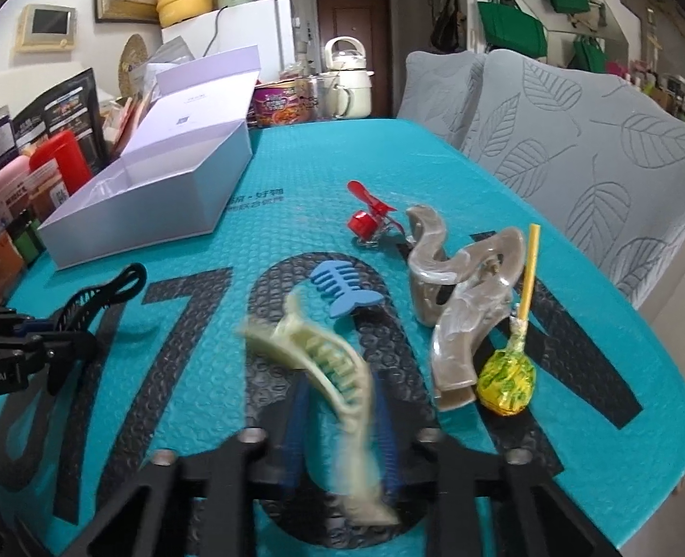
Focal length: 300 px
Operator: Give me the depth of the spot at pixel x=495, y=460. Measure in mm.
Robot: It's roughly 64 mm from the lens.
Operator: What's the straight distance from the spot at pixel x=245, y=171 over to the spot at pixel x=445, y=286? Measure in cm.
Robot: Around 30.0 cm.
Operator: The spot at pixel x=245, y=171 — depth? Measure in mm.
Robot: About 344 mm.
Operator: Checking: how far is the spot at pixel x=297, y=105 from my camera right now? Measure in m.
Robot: Somewhere near 0.533 m.
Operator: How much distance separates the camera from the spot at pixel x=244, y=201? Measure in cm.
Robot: Depth: 27.7 cm.
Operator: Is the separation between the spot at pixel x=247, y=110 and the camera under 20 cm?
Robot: no
